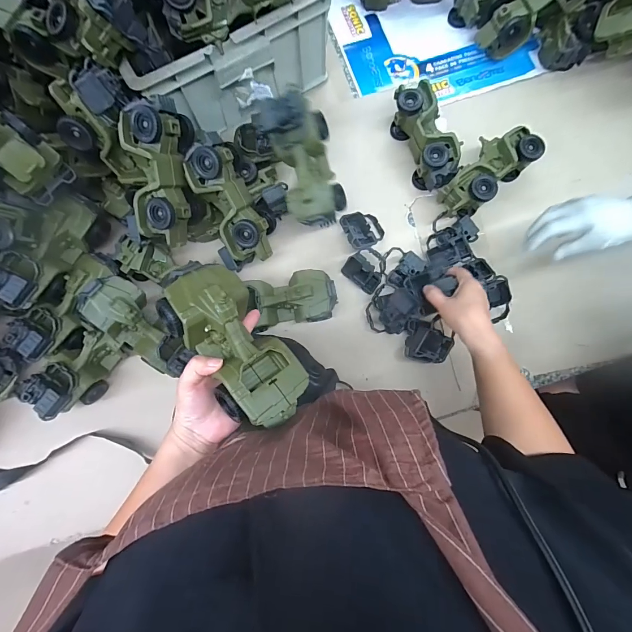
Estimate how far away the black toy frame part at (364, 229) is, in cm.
61.0
